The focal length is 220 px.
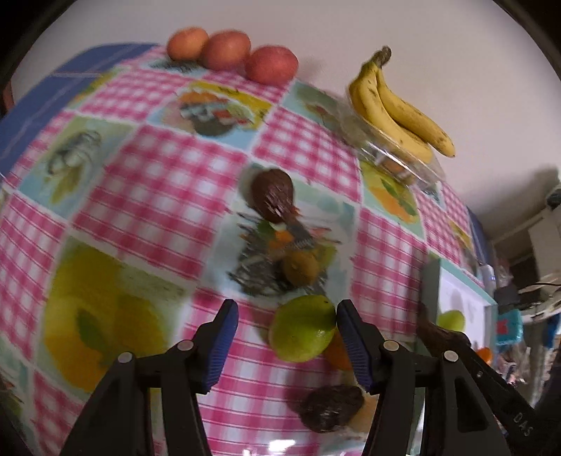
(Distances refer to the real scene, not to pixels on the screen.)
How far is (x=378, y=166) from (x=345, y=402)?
284 mm

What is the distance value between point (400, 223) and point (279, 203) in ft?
0.54

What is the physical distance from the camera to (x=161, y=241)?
0.449 ft

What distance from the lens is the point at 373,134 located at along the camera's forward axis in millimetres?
221

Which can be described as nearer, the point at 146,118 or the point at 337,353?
the point at 337,353

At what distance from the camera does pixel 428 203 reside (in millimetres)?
312

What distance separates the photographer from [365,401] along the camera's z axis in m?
0.15

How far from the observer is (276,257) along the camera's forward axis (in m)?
0.17

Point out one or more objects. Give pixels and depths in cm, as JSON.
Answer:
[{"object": "smooth green fruit", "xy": [303, 327], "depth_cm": 11.2}]

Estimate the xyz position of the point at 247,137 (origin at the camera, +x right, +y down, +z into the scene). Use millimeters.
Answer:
(-37, -110, 196)

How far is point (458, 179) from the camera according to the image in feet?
1.25

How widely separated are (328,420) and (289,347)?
0.06 meters

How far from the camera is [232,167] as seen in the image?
0.585ft

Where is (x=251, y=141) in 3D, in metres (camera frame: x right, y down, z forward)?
(-0.032, -0.105, 0.196)

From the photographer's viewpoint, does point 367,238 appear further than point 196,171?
Yes

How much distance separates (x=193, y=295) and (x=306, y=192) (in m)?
0.13

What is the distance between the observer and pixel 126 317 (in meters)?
0.11
